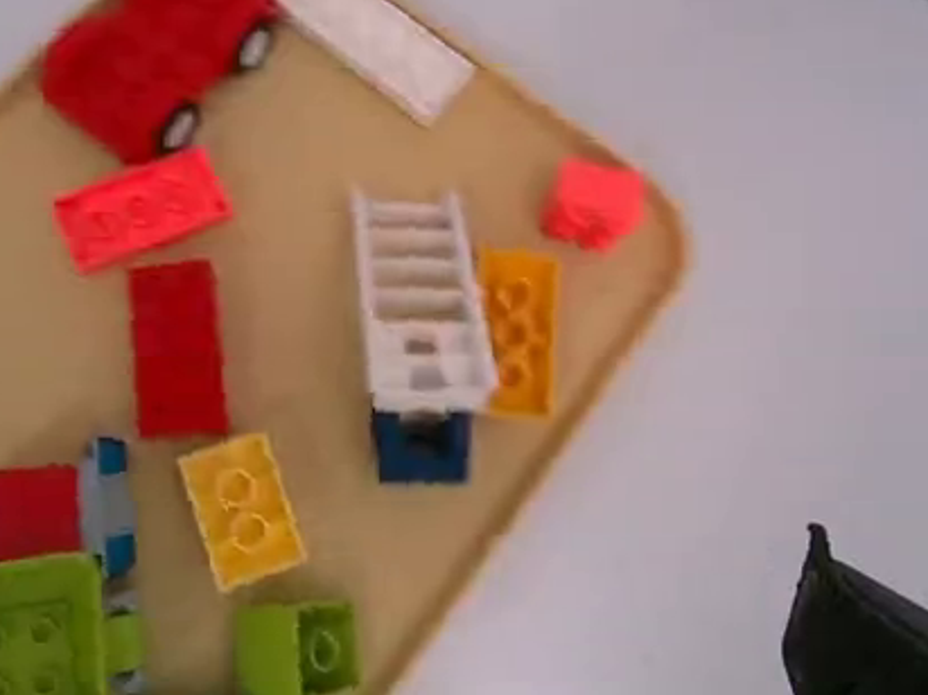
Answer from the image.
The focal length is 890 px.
Tell me how wide the yellow rectangular plastic brick at (233, 477) is. Roughly is fine.
Answer: 31mm.
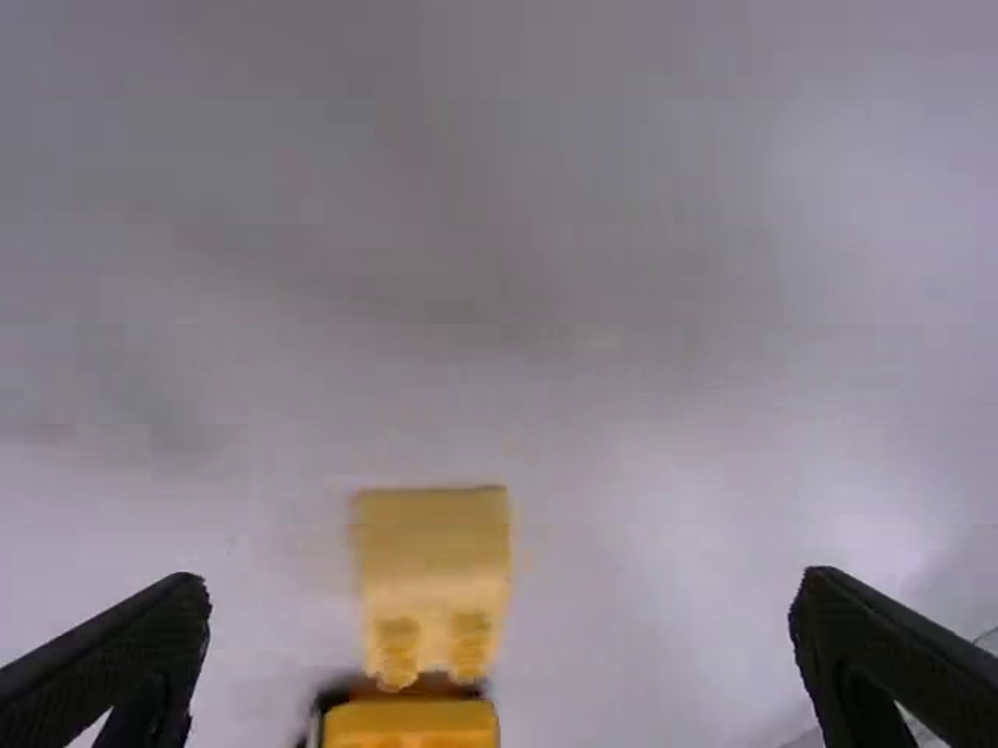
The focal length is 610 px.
Tell me how wide the yellow plastic block at (431, 546) is. Roughly is fine.
Answer: 32mm.
